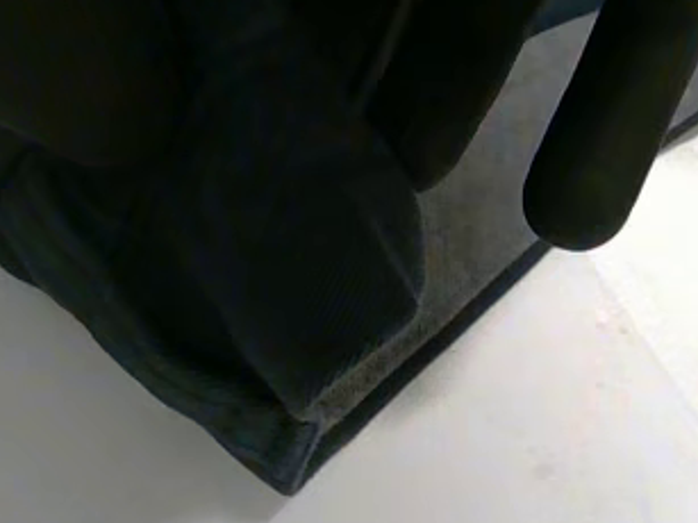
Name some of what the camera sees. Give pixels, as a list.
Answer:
- shorts (285, 296)

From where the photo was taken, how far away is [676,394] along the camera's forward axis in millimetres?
203

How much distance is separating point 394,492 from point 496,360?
39 millimetres

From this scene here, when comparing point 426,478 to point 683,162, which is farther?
point 683,162

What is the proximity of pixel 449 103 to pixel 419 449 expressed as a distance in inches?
2.44

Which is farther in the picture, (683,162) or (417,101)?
(683,162)

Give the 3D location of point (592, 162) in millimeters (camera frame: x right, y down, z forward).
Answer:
(34, -14, 126)

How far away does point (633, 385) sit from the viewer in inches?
7.77

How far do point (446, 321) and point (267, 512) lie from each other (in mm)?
56

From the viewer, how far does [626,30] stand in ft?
0.407

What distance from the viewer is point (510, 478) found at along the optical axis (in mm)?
169

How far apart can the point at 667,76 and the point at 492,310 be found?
7.3 cm

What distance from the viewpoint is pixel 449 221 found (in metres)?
0.189

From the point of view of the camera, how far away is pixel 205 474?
13.8 cm

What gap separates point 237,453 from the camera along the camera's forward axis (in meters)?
0.133

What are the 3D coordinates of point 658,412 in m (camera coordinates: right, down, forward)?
(0.066, 0.032, 0.197)

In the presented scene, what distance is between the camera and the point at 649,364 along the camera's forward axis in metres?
0.203
